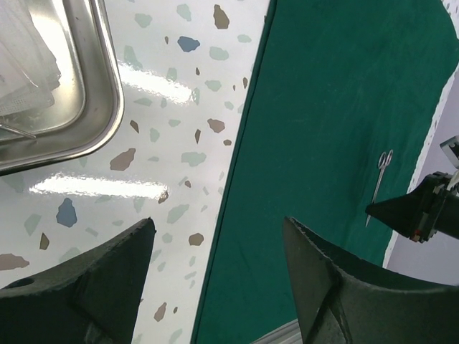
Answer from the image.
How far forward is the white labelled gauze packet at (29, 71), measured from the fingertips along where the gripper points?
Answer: Around 2.2 inches to go.
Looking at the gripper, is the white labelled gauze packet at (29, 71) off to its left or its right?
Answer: left
